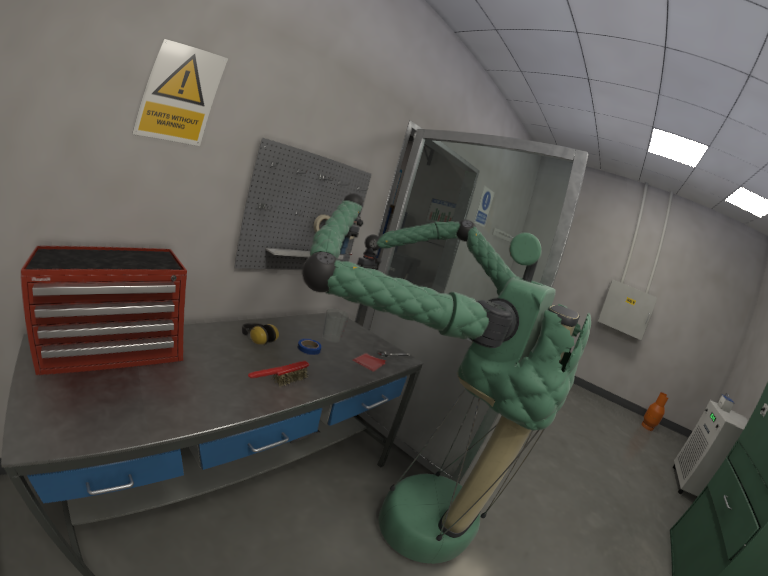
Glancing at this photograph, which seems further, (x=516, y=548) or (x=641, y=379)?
(x=641, y=379)

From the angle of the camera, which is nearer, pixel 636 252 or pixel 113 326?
pixel 113 326

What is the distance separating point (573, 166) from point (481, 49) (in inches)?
59.85

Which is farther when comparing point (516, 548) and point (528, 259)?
point (516, 548)

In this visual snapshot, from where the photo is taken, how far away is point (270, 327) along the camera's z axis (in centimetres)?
137.3

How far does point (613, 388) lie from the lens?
357.4 centimetres

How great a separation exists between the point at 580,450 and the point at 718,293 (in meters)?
3.01

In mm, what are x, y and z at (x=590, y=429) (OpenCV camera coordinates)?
(2268, 1554, 2753)

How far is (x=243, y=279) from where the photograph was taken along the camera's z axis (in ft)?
4.83

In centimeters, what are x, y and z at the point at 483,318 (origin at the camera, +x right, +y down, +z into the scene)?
(29.5, 9.1, 91.3)

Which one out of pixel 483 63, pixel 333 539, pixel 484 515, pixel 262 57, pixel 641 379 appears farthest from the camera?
pixel 641 379

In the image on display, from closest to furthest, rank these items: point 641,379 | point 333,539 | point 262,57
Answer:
1. point 262,57
2. point 333,539
3. point 641,379

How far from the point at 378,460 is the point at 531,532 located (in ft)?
3.67

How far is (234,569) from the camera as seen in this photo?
87.6 cm

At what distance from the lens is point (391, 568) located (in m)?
1.10

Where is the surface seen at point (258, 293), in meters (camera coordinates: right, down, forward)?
(-0.651, 0.029, 1.569)

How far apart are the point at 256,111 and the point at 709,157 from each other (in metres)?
3.71

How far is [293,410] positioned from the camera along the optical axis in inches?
40.04

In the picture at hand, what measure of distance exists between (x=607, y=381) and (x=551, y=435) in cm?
191.7

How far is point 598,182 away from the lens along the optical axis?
3.68m

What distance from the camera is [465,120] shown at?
7.854 ft

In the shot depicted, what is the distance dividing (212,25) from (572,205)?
1.82 metres

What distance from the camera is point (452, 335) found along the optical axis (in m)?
0.93
